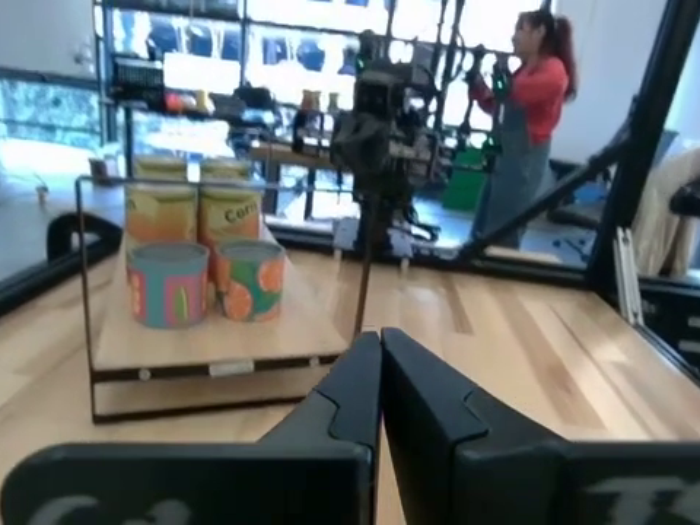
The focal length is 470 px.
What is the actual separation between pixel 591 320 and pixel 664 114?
307 mm

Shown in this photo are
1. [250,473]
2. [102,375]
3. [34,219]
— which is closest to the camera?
[250,473]

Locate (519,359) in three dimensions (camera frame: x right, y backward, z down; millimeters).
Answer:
(185, -519, 106)

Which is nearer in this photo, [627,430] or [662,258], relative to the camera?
[627,430]

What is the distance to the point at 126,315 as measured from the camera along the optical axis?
39.9cm

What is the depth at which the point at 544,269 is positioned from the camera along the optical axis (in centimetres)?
78.2

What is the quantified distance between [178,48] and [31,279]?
3.683 metres

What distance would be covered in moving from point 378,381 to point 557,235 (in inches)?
156.21

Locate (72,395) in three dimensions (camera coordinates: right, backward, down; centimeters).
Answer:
(-22.0, -36.3, 10.6)

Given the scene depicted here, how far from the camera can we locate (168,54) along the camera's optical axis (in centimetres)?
364.4

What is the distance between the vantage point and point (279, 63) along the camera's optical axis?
3601 mm

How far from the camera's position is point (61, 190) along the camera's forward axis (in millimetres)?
3594

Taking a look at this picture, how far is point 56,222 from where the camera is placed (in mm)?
631

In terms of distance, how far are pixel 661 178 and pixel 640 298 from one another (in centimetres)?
151.1

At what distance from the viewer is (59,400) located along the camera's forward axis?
0.356 m

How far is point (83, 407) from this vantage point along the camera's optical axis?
0.353m

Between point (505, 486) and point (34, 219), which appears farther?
point (34, 219)
